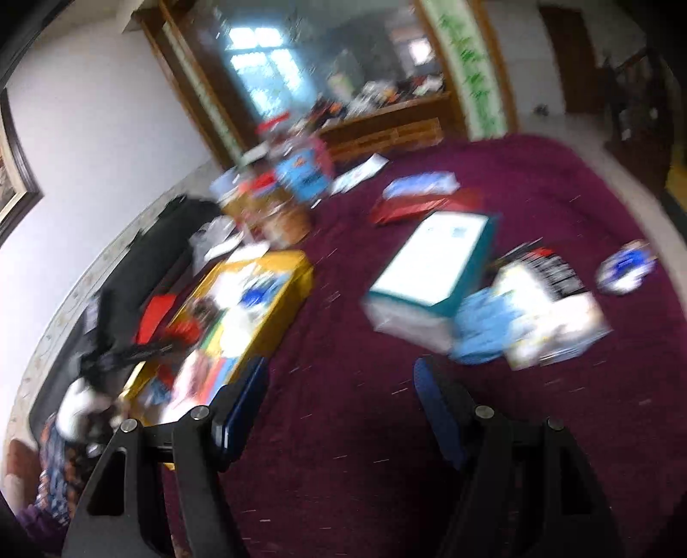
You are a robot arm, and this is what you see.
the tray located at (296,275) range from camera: 34 cm
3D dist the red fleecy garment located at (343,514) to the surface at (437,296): not found
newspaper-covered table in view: no
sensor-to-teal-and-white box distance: 22 cm
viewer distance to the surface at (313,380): 26 cm
